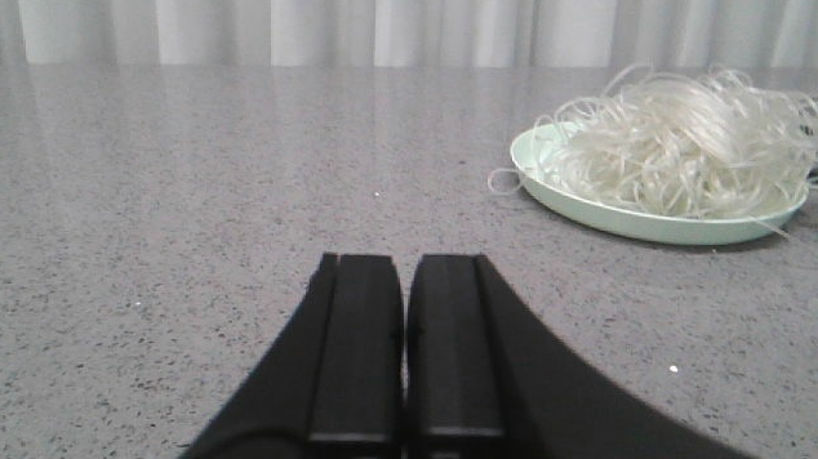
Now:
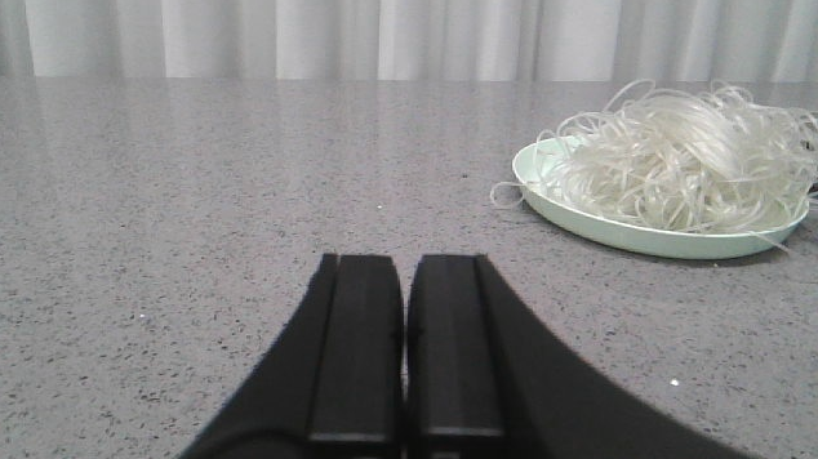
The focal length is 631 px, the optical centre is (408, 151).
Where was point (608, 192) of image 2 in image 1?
[606, 178]
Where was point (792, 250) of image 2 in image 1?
[791, 236]
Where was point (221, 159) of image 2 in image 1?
[217, 146]
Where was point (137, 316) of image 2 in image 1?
[133, 304]
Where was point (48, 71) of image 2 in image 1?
[41, 58]
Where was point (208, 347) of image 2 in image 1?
[205, 335]
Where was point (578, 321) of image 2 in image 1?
[577, 308]
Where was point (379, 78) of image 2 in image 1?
[376, 64]
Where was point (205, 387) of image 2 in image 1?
[202, 375]
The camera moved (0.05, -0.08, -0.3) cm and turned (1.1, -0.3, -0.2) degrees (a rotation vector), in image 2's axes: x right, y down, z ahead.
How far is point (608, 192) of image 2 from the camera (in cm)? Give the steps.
Match in image 1: (606, 178)
Lens distortion: small
With the camera's turn undone = (606, 178) rotated by (-1.1, 0.3, 0.2) degrees = (610, 191)
Shift in x = 610 − 608 = 2 px, too small to triangulate
Depth by eye ≈ 37.6 cm
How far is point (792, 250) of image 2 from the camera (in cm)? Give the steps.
Match in image 1: (791, 236)
Lens distortion: small
With the camera's turn undone = (791, 236) rotated by (-1.1, 0.3, 0.2) degrees = (796, 250)
Shift in x = 796 − 792 = 4 px, too small to triangulate
Depth by eye ≈ 37.5 cm
